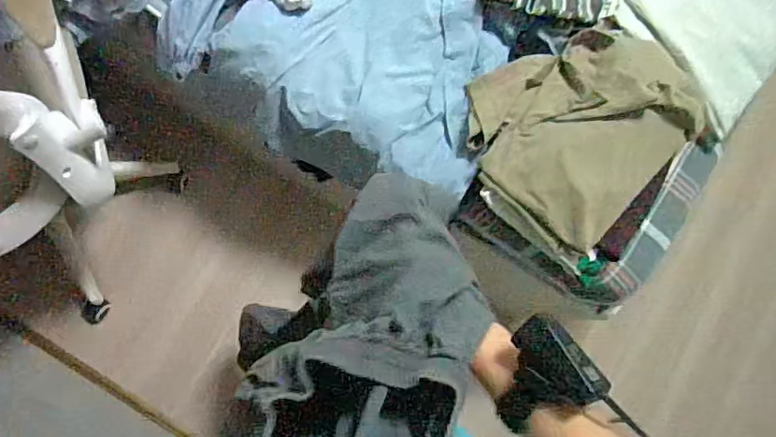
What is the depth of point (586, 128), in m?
0.758
